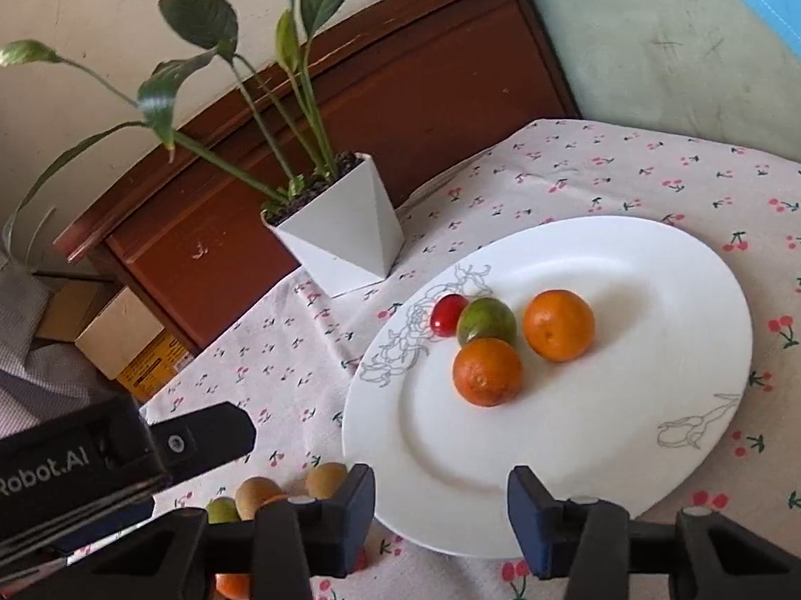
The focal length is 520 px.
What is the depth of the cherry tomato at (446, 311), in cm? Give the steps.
Real size ~ 2.5 cm
Endpoints: (437, 335), (455, 293)
Size in the image = sqrt((455 - 437)**2 + (335 - 293)**2) = 46 px
Distance = focal length * real size / size in the image = 520 * 2.5 / 46 = 28.3 cm
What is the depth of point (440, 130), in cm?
45.0
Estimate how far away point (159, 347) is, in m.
0.572
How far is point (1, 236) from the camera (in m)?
0.632
